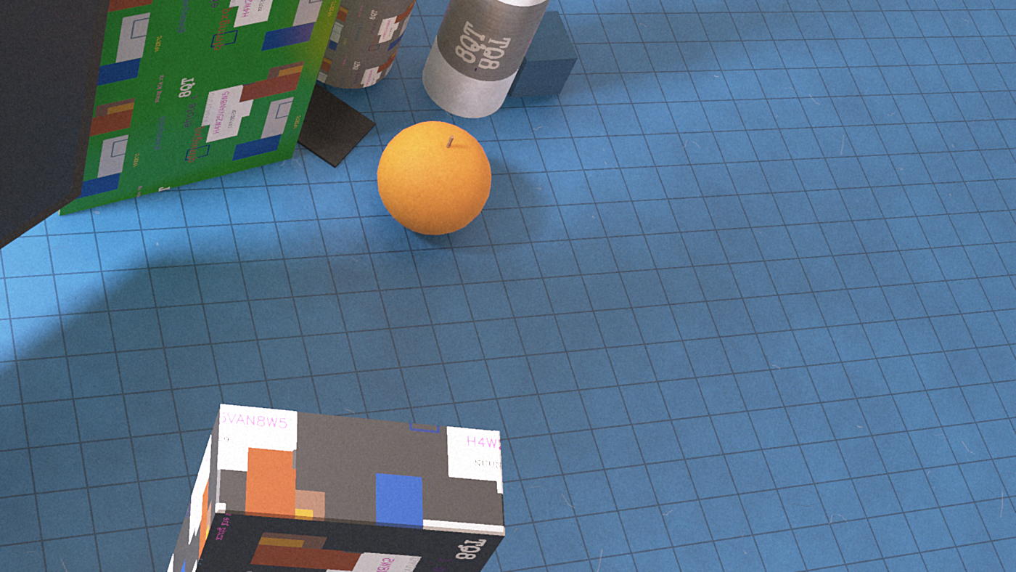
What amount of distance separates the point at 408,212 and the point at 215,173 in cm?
12.6

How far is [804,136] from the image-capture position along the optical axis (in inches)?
48.51

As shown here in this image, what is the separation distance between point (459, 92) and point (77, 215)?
0.27 metres

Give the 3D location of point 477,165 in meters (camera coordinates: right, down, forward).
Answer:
(-0.019, -0.075, 1.045)

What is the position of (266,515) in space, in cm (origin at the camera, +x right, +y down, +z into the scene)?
(-7.2, 6.8, 49.7)

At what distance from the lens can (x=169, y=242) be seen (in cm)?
102.2

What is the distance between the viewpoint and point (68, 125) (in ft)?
2.81

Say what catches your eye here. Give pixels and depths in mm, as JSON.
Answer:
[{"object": "tile", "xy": [332, 127], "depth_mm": 1104}]

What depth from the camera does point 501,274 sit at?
108.2cm

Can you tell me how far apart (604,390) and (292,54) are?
28.5 centimetres

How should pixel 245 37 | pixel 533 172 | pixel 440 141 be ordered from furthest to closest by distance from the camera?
pixel 533 172, pixel 440 141, pixel 245 37

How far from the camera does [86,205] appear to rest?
1.01 metres

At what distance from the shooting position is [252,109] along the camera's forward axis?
1012 millimetres

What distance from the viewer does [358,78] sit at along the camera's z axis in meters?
1.11

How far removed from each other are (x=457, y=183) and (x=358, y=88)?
0.456 ft

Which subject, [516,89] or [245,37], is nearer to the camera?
[245,37]

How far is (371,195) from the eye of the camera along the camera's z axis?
1.09 m

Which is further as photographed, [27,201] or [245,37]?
[245,37]
